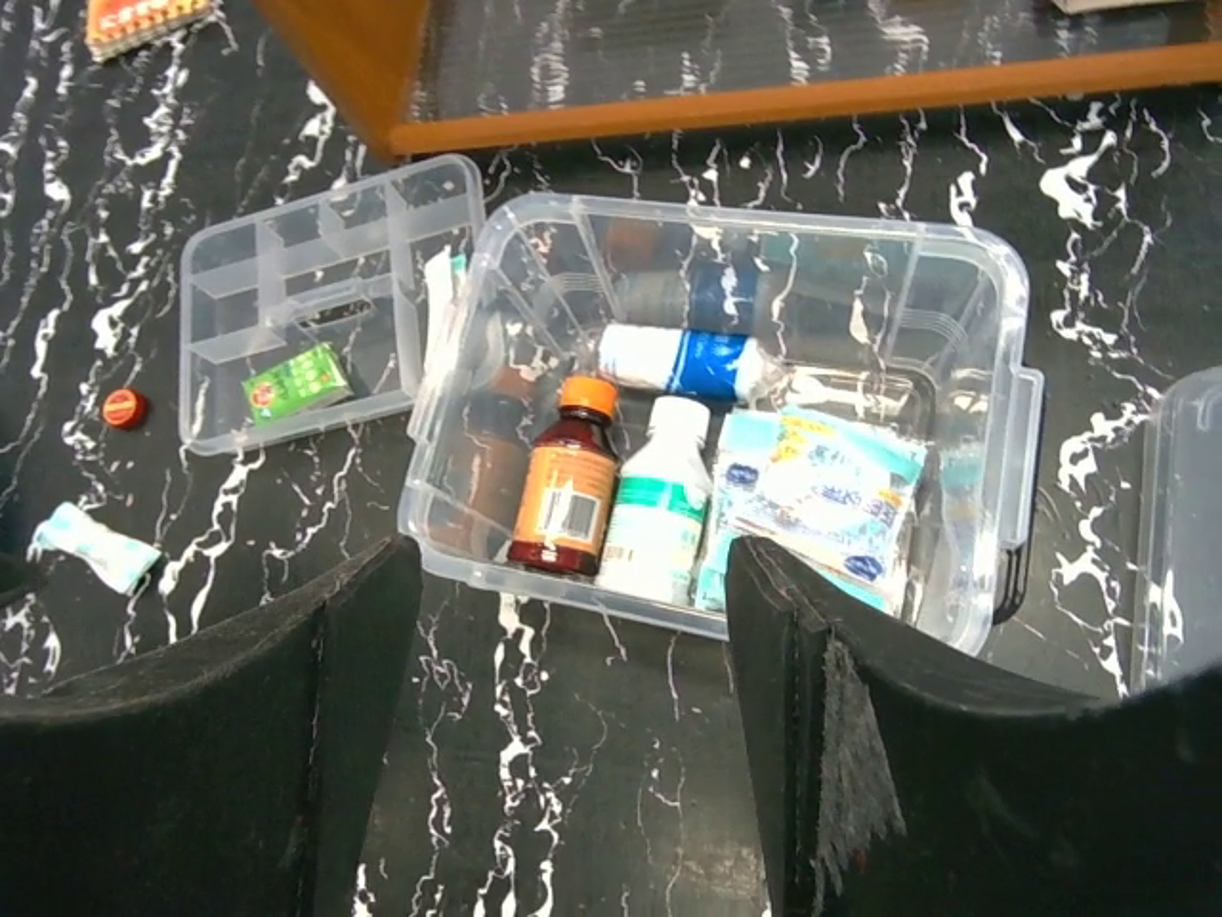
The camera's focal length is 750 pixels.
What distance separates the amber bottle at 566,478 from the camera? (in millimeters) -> 363 millimeters
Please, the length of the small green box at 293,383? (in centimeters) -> 5.9 centimeters
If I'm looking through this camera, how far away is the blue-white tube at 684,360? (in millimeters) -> 382 millimeters
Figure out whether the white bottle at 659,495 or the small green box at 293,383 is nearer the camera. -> the white bottle
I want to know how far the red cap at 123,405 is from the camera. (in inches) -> 19.0 inches
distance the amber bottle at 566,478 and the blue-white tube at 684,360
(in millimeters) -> 86 millimeters
